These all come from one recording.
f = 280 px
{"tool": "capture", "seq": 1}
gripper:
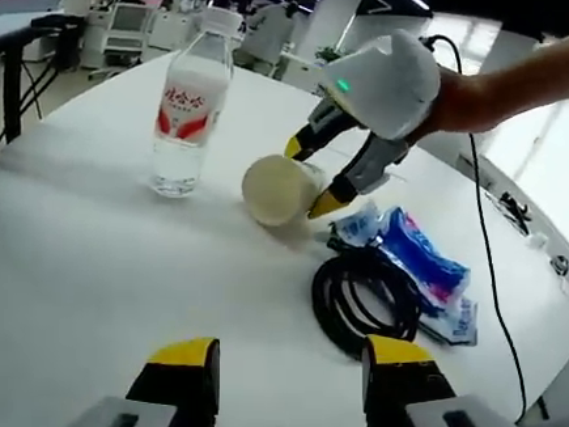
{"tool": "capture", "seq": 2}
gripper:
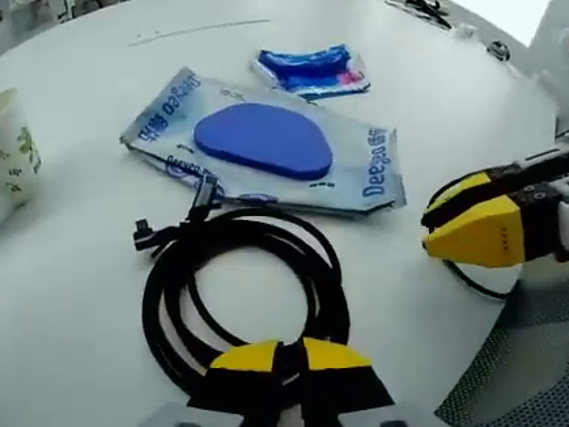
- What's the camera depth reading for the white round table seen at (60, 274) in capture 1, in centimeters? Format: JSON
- {"result_cm": 14.5}
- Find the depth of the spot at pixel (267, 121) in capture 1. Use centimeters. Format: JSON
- {"result_cm": 55.5}
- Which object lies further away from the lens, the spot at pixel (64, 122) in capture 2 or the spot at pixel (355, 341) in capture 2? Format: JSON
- {"result": "spot at pixel (64, 122) in capture 2"}
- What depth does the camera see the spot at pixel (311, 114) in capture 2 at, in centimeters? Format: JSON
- {"result_cm": 23.9}
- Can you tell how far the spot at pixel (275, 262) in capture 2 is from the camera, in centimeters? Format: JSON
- {"result_cm": 16.2}
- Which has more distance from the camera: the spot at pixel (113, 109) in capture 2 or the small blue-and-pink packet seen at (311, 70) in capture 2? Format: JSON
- {"result": "small blue-and-pink packet seen at (311, 70) in capture 2"}
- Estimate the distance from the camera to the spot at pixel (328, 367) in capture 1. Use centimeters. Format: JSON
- {"result_cm": 18.1}
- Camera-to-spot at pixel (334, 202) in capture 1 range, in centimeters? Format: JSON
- {"result_cm": 26.7}
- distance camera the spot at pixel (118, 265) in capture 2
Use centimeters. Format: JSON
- {"result_cm": 14.5}
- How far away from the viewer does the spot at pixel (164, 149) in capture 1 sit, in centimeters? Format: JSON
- {"result_cm": 22.3}
